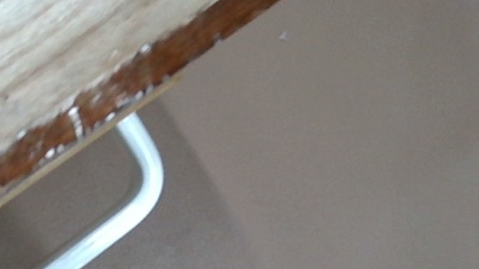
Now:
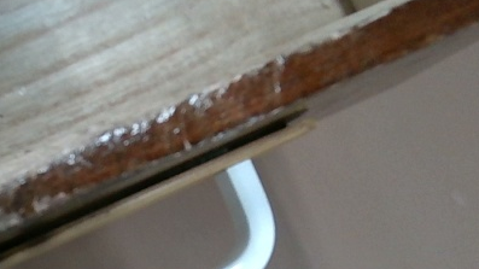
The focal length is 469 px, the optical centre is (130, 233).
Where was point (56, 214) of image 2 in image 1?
moved
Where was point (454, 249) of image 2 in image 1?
[281, 94]
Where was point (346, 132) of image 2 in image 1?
out of view
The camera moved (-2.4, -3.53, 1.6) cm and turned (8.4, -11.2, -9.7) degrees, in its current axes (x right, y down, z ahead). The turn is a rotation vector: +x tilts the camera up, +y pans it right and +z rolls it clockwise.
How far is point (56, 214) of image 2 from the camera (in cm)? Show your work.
Match in image 1: it moved, so can't triangulate
Estimated depth ≈ 9.3 cm
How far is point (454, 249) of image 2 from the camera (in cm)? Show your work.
Match in image 1: (281, 94)
Lens distortion: small
With the camera's turn undone = (281, 94) rotated by (-8.4, 11.2, 9.7) degrees = (401, 194)
Shift in y = 194 − 249 = -55 px
Pixels from centre = 194 − 233 = -39 px
Depth = (focal length × move down − pixels from centre × move ahead) ÷ shift = (469 × (-3.53) − (-39) × 1.6) ÷ (-55) = (-1655.57 − (-62.4)) ÷ (-55) = -1593.17 ÷ (-55) = 29.0 cm
